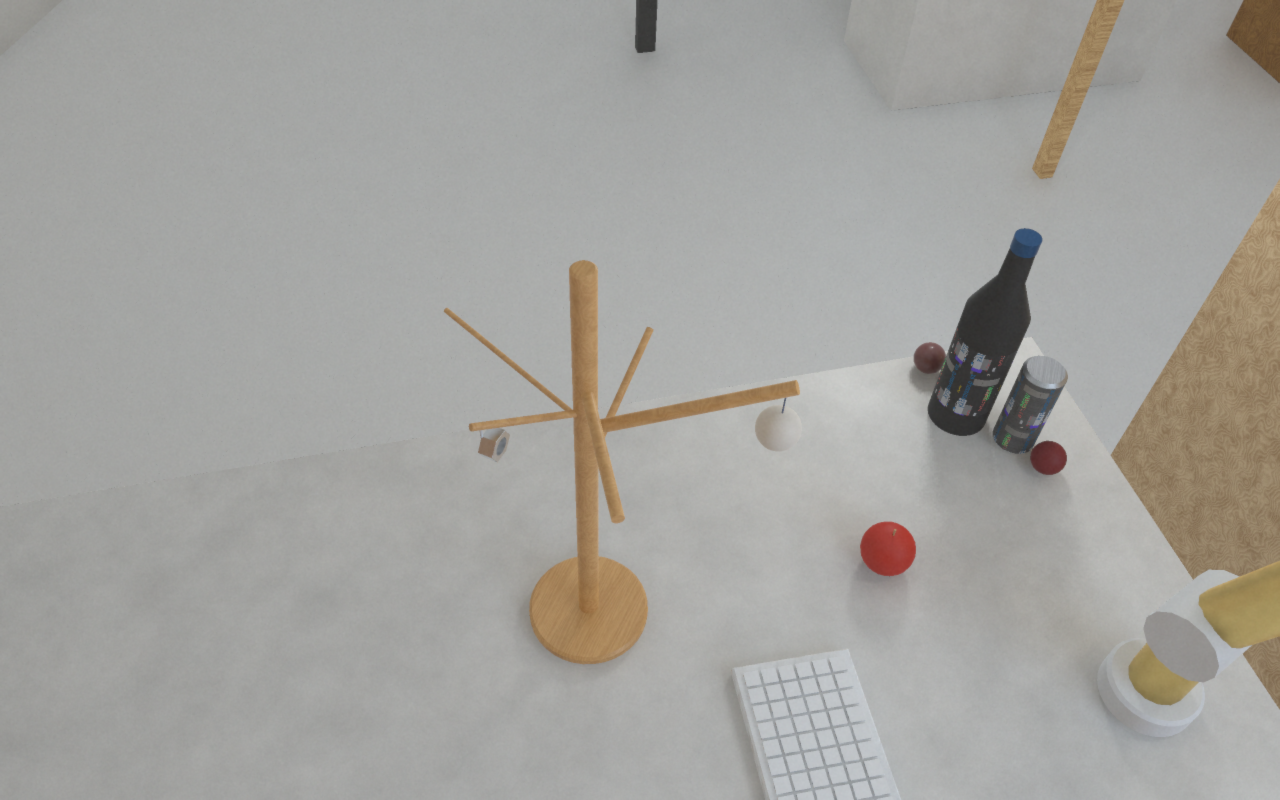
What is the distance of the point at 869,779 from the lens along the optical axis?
1035 mm

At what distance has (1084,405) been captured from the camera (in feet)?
7.36

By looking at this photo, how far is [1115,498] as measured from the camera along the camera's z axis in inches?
50.61

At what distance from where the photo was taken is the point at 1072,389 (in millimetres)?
2274

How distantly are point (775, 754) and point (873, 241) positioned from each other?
1757mm

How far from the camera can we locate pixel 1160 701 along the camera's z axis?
42.05 inches

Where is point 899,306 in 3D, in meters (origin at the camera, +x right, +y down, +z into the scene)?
(0.604, -0.218, 2.427)

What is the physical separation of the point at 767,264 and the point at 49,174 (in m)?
1.83

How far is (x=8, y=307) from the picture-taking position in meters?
2.34

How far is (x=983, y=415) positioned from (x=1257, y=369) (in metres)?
0.44

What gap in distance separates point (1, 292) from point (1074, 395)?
2.41 meters

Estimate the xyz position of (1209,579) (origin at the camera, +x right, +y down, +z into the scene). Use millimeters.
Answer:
(549, 173, 1005)

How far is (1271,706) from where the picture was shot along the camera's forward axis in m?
1.11

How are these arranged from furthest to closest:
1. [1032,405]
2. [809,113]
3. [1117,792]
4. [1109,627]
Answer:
1. [809,113]
2. [1032,405]
3. [1109,627]
4. [1117,792]

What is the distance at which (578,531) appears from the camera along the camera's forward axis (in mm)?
1029

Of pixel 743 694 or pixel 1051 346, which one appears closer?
pixel 743 694

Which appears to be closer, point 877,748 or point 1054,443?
point 877,748
